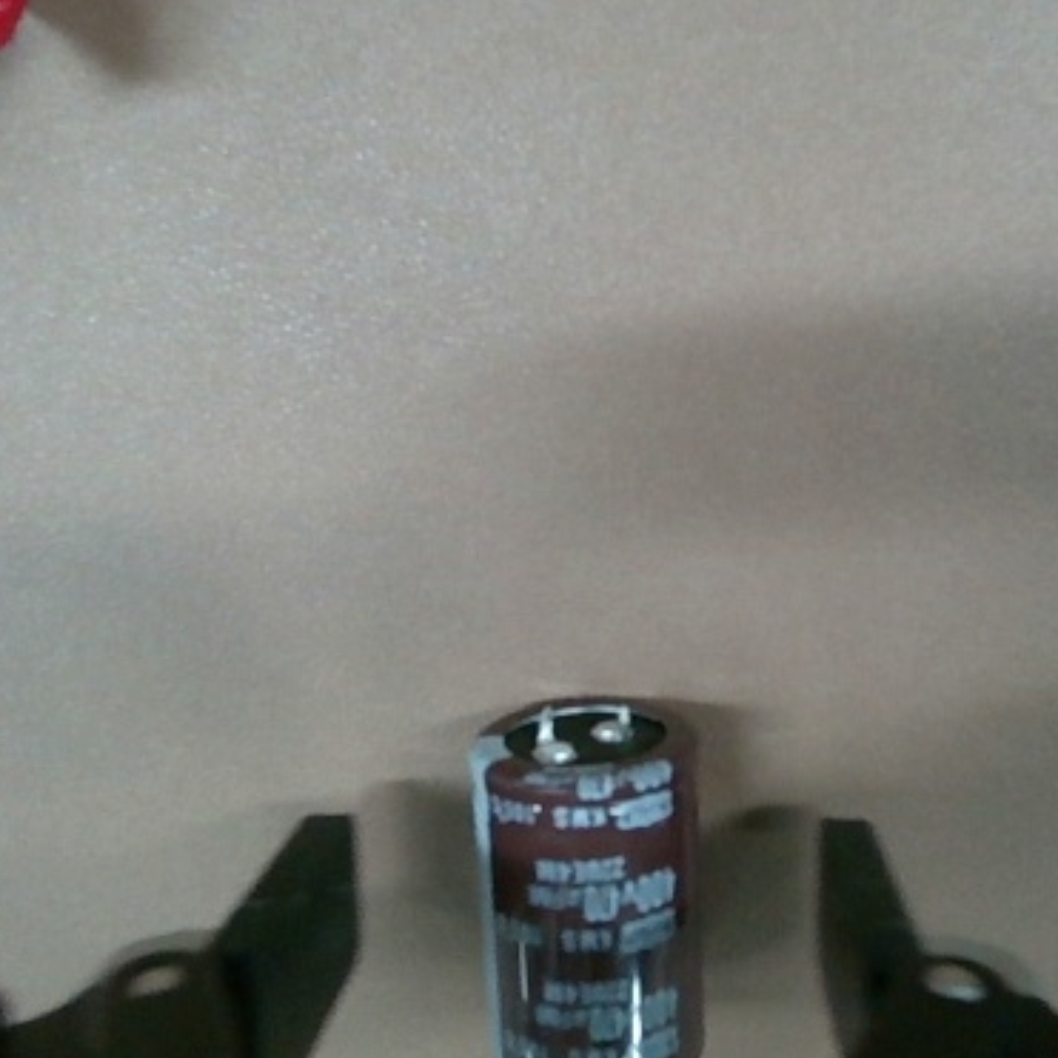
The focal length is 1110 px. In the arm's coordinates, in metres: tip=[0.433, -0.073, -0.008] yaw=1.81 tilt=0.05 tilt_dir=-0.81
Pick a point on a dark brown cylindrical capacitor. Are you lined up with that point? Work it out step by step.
Dark brown cylindrical capacitor: pixel (583, 785)
Spot straight below the gripper: (584, 903)
Offset right in the picture ≈ 0.005 m
Offset up in the picture ≈ 0.032 m
Picture right, in the arm's axes = (cos(yaw), sin(yaw)) = (cos(1.81), sin(1.81)) = (-0.237, 0.972)
Picture up, in the arm's axes = (-sin(yaw), cos(yaw)) = (-0.972, -0.237)
Move = offset right * picture right + offset up * picture up = 0.005 * (-0.237, 0.972) + 0.032 * (-0.972, -0.237) = (-0.032, -0.003) m
Goal = tip + move = (0.433, -0.073) + (-0.032, -0.003) = (0.401, -0.076) m
Length of the move = sqrt((-0.032)^2 + (-0.003)^2) = 0.032 m
Lined up (within 0.02 m)? 0.032 >= 0.02, so no
